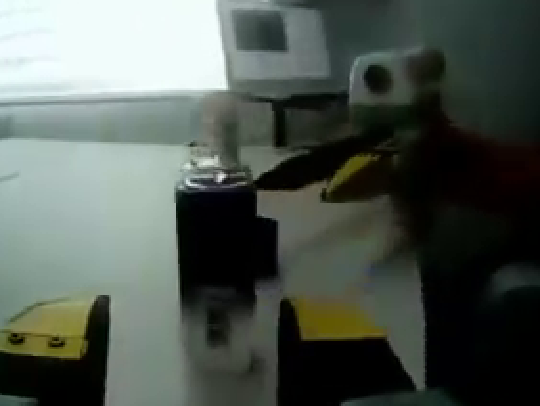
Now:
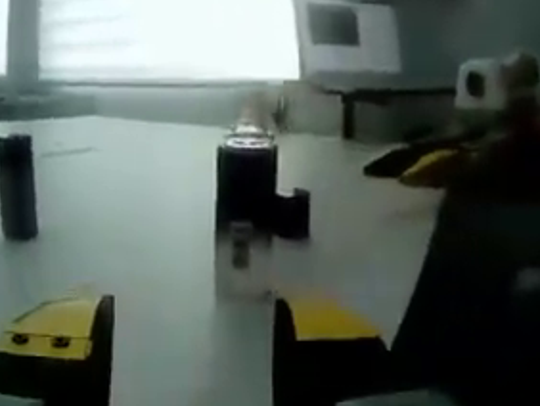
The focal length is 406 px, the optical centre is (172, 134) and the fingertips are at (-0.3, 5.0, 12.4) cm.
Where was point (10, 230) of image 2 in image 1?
out of view
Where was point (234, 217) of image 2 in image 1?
[204, 282]
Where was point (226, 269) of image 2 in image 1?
[199, 344]
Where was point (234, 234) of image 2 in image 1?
[207, 302]
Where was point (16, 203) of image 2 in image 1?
out of view
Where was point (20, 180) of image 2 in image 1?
out of view
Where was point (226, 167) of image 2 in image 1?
[191, 211]
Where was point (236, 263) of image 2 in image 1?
[212, 338]
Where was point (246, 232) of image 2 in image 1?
[223, 300]
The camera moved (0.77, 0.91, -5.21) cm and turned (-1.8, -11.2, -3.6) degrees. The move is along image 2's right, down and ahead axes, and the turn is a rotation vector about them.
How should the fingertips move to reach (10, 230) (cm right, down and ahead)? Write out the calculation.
Same point in image 1: out of view, so can't triangulate
Estimated depth ~ 33.0 cm
Right of the camera ~ -14.3 cm
Down from the camera ~ 8.5 cm
Offset = (right, down, depth) - fingertips = (-14.3, 8.5, 33.0) - (-0.3, 5.0, 12.4) = (-14.0, 3.5, 20.6) cm
Would closing now pinch that exact spot? no
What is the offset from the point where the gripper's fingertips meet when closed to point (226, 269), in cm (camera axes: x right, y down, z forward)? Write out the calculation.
Same point in image 1: (199, 344)
Lens distortion: too large to triangulate
Estimated depth ~ 21.7 cm
Right of the camera ~ 3.0 cm
Down from the camera ~ 7.5 cm
Offset = (right, down, depth) - fingertips = (3.0, 7.5, 21.7) - (-0.3, 5.0, 12.4) = (3.3, 2.5, 9.3) cm
Would closing now pinch that exact spot? no
